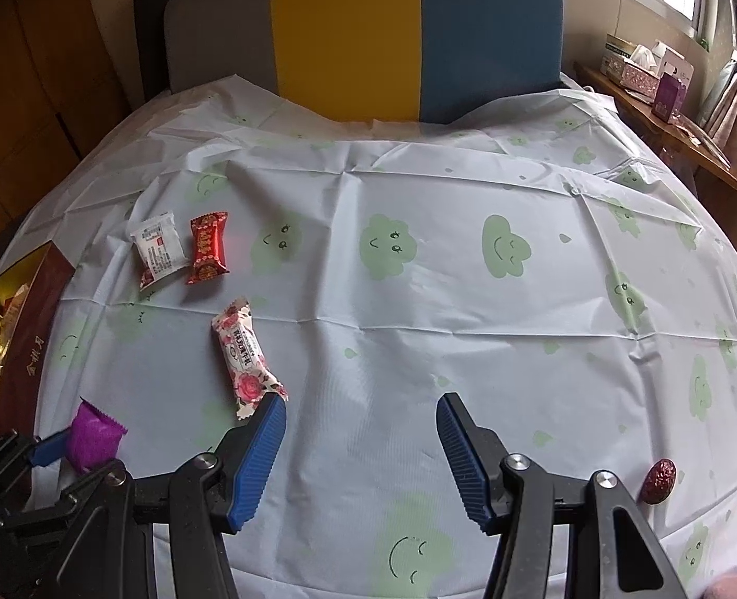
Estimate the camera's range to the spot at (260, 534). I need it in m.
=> 0.136 meters
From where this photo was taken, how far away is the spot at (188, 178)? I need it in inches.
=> 11.6 inches
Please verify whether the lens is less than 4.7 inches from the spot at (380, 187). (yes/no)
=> no
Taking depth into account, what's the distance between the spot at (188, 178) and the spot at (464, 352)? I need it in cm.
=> 32.2 centimeters
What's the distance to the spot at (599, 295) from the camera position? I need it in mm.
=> 217 millimeters
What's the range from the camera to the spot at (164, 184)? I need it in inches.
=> 11.5 inches
